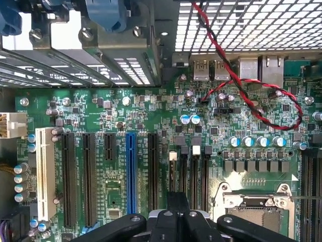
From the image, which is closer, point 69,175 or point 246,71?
point 246,71

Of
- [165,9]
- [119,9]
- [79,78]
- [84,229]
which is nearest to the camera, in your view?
[119,9]

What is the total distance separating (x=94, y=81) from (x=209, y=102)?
10.5 cm

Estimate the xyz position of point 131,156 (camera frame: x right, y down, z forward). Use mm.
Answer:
(-27, 31, 184)

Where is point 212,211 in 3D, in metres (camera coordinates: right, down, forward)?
(0.050, 0.084, 0.190)

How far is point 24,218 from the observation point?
0.620 ft

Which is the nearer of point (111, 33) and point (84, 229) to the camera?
point (111, 33)

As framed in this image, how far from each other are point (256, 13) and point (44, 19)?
94 mm

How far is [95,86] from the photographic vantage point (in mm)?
187

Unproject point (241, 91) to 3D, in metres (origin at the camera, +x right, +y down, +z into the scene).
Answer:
(0.032, -0.013, 0.078)

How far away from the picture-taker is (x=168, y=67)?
18.2 cm

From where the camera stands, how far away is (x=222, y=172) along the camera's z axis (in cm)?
18.9

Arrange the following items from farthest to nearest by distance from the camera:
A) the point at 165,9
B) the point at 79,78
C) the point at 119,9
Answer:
the point at 79,78 → the point at 165,9 → the point at 119,9

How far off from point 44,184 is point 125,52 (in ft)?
0.519

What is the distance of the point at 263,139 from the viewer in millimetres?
178

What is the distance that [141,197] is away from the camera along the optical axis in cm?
19.3

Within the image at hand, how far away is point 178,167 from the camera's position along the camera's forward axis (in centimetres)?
19.1

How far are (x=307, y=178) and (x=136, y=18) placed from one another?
0.201 m

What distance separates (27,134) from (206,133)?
0.572ft

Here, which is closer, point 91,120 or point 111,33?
point 111,33

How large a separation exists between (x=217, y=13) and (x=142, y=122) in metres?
0.118

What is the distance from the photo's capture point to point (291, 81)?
7.23 inches

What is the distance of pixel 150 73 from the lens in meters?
0.131
